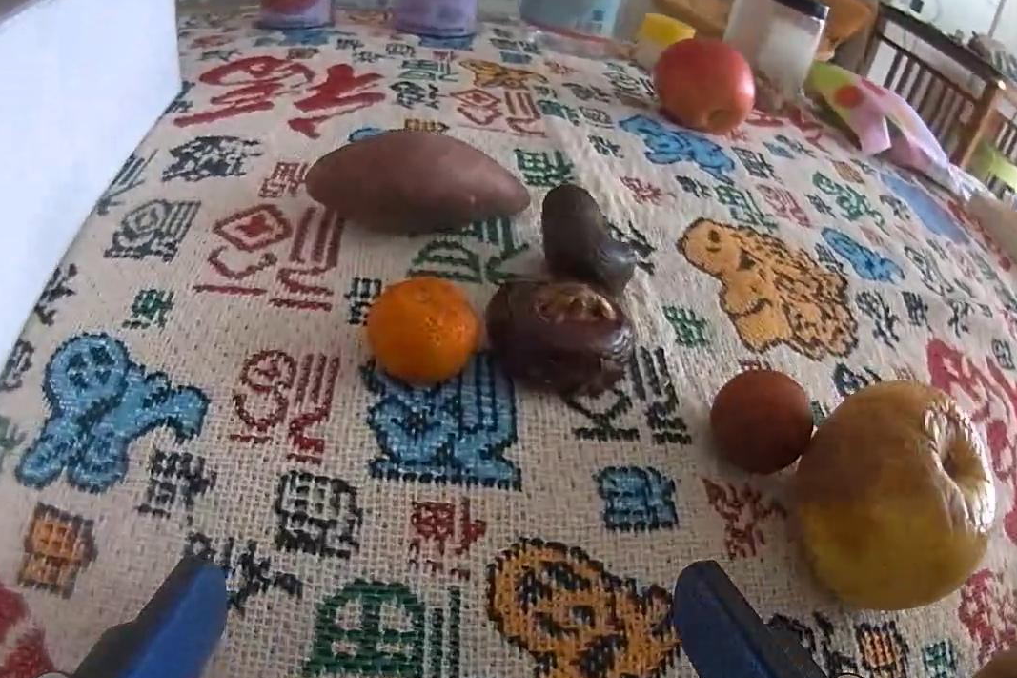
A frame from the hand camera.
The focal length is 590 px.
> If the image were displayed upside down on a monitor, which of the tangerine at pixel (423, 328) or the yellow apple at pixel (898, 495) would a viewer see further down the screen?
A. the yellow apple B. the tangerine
B.
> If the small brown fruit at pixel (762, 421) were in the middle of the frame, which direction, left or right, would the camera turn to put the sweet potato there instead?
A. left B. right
A.
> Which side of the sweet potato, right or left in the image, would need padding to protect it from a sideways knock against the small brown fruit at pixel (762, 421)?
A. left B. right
B.
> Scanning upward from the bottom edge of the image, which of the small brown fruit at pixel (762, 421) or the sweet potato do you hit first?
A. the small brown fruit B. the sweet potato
A.
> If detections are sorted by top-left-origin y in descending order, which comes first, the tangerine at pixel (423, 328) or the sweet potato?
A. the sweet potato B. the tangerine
B.
